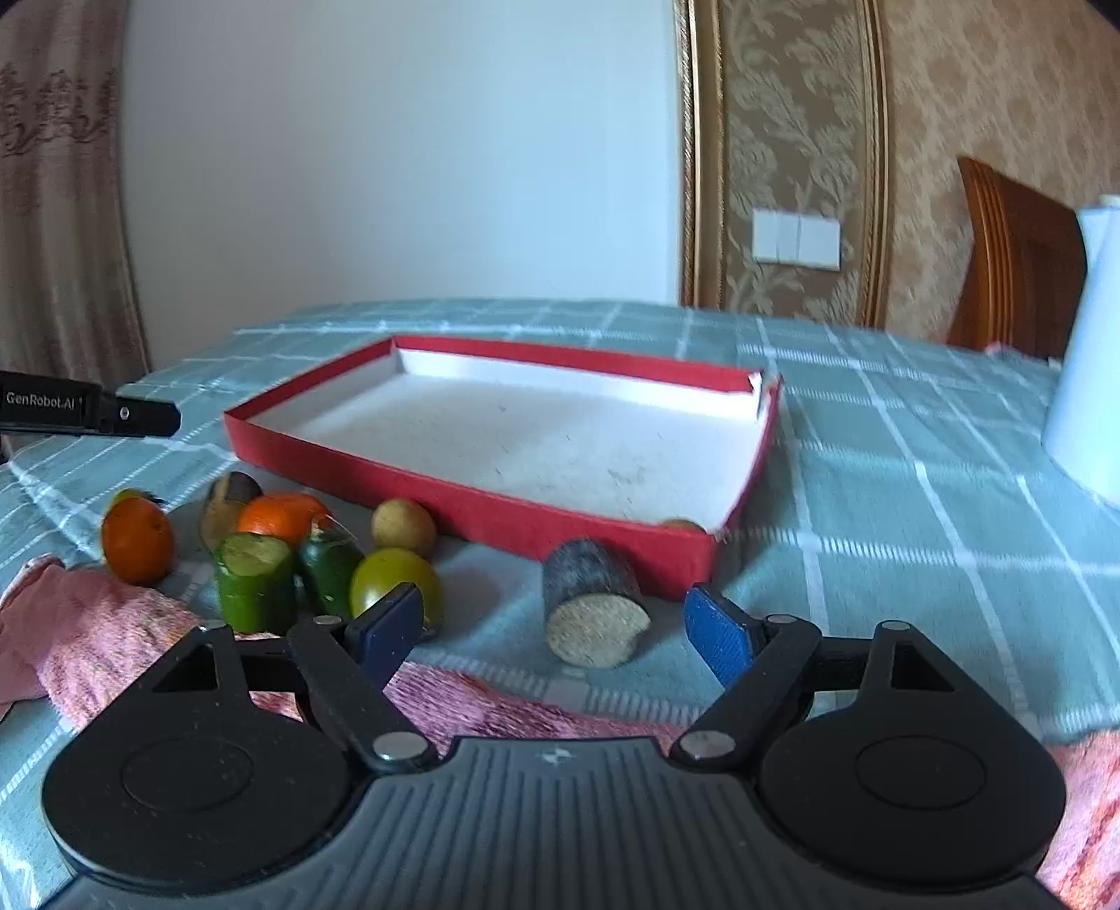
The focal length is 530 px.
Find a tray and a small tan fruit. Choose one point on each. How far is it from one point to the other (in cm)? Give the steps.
Tray: pixel (526, 446), depth: about 31.2 cm
Small tan fruit: pixel (402, 523), depth: about 21.0 cm
Difference in the image plane: about 5.8 cm
Depth difference = 31.2 - 21.0 = 10.2 cm
Total distance = sqrt(difference in the image plane^2 + depth difference^2) = sqrt(5.8^2 + 10.2^2) = 11.7 cm
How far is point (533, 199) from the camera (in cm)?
84.7
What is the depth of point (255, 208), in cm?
84.8
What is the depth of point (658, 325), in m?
0.56
